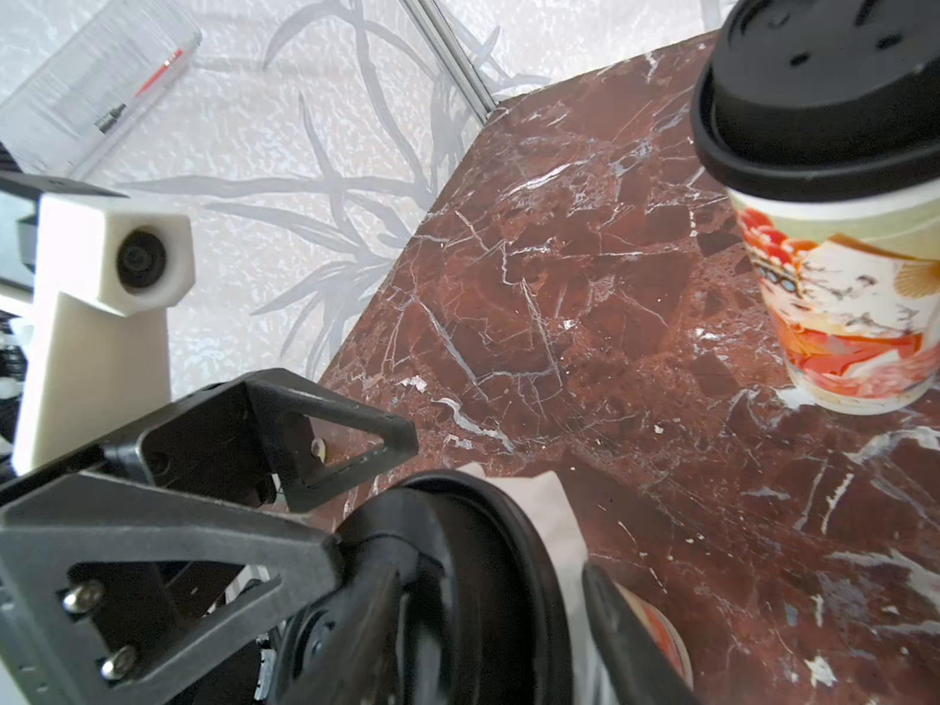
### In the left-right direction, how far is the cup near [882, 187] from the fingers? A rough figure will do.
9 cm to the right

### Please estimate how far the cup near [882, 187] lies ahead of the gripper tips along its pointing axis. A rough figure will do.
Approximately 4 cm

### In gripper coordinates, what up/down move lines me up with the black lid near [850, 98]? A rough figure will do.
10 cm up

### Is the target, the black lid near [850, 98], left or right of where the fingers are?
Right

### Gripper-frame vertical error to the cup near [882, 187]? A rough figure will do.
8 cm up

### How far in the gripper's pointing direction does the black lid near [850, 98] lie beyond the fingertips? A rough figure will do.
Approximately 4 cm

